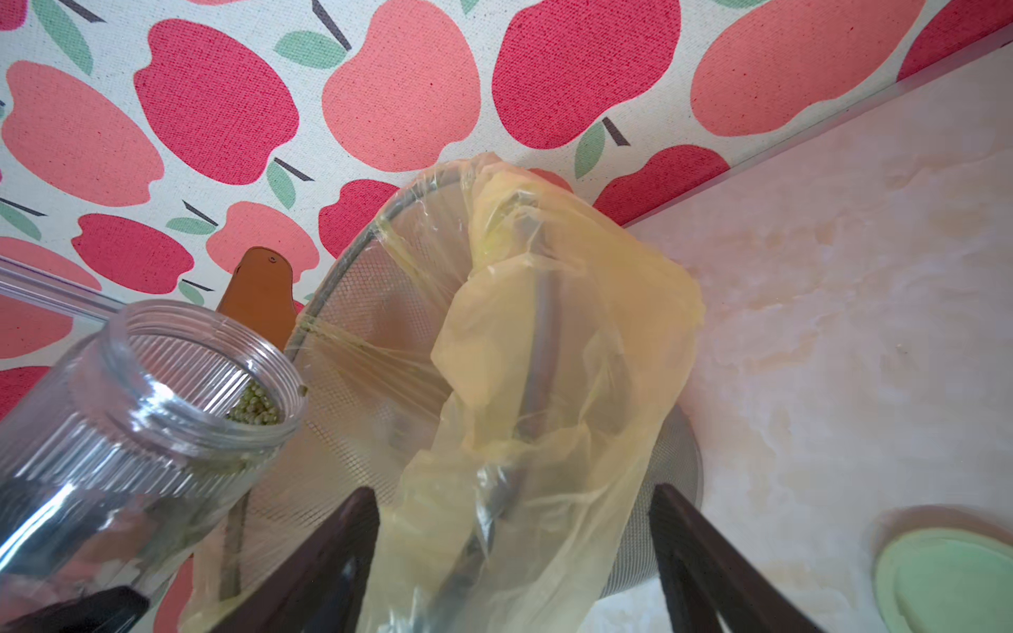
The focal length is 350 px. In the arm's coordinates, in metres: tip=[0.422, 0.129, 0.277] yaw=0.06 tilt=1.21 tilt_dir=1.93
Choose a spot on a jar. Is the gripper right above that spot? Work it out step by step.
Jar: at (128, 464)
Going straight down, the gripper lands at: (732, 563)
Error right in the image ≈ -0.095 m
Error up in the image ≈ 0.011 m
Image right, in the arm's axes = (cos(yaw), sin(yaw)) = (cos(0.06), sin(0.06)) = (0.998, 0.060)
Image up, in the arm's axes = (-sin(yaw), cos(yaw)) = (-0.060, 0.998)
Move = error right · image right + error up · image up = -0.095 · (0.998, 0.060) + 0.011 · (-0.060, 0.998) = (-0.095, 0.005) m
Target = tip + move = (0.422, 0.129) + (-0.095, 0.005) = (0.327, 0.134) m
Length of the move = √((-0.095)² + 0.005²) = 0.095 m
Lined up (within 0.02 m)? 0.095 ≥ 0.02, so no
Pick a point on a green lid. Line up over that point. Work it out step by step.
Green lid: at (930, 587)
Going straight down, the gripper lands at: (732, 563)
Error right in the image ≈ 0.098 m
Error up in the image ≈ -0.014 m
Image right, in the arm's axes = (cos(yaw), sin(yaw)) = (cos(0.06), sin(0.06)) = (0.998, 0.060)
Image up, in the arm's axes = (-sin(yaw), cos(yaw)) = (-0.060, 0.998)
Move = error right · image right + error up · image up = 0.098 · (0.998, 0.060) + (-0.014) · (-0.060, 0.998) = (0.099, -0.008) m
Target = tip + move = (0.422, 0.129) + (0.099, -0.008) = (0.521, 0.121) m
Length of the move = √(0.099² + (-0.008)²) = 0.099 m
Lined up already (within 0.02 m)? 0.099 ≥ 0.02, so no
